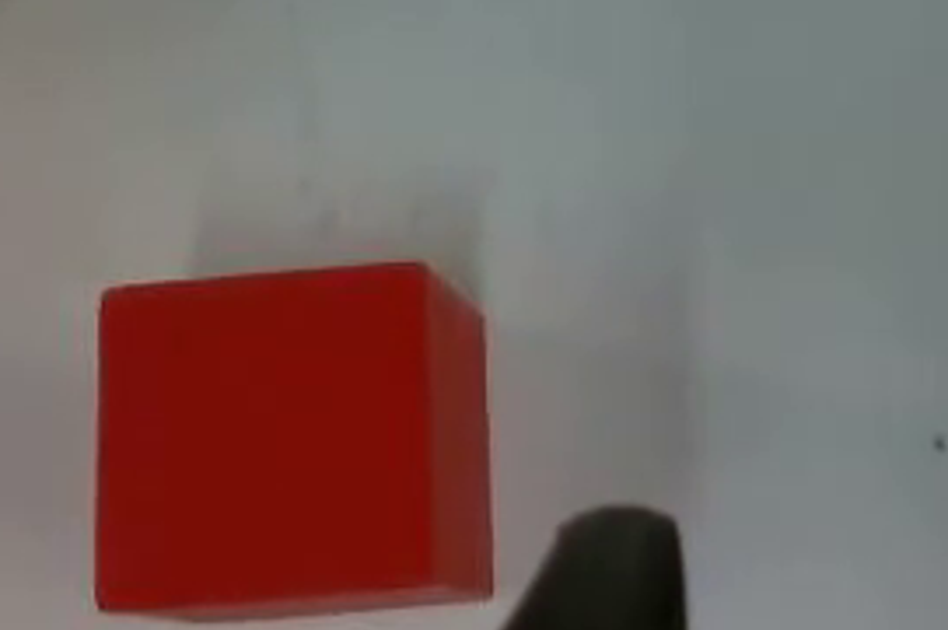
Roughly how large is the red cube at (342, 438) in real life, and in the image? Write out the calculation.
True size ≈ 6.1 cm
Opposite edges: (98, 447), (486, 433)
Size in the image = √((486 - 98)² + (447 - 433)²) = 388 px
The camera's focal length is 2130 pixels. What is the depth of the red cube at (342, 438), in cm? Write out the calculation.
Distance from the camera = focal length · true size / size in the image = 2130 · 6.1 / 388 = 33.5 cm
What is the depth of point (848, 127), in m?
0.37
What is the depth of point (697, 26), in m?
0.38
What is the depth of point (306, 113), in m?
0.38
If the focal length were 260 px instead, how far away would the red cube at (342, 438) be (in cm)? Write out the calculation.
Distance from the camera = focal length · true size / size in the image = 260 · 6.1 / 388 = 4.1 cm
